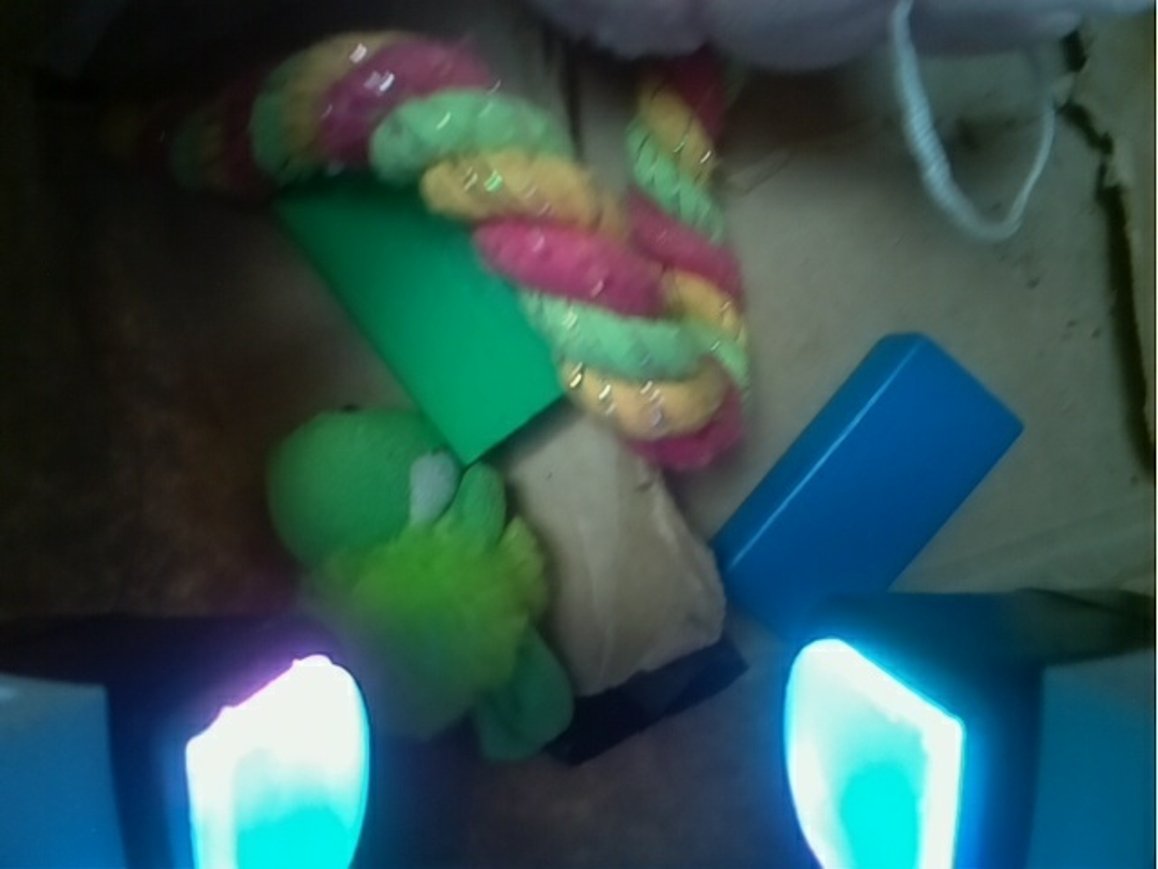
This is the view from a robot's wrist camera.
Query: Could a parallel gripper set to 2 cm close around the blue block @ (907, 439)? (yes/no)
Result: no
Query: What is the longest measurement of the blue block @ (907, 439), in centimetres? Digits only.
Result: 6.2
Query: How much is the distance from the blue block @ (907, 439) to the green block @ (444, 321), in centimetres? Digits only.
Result: 9.1
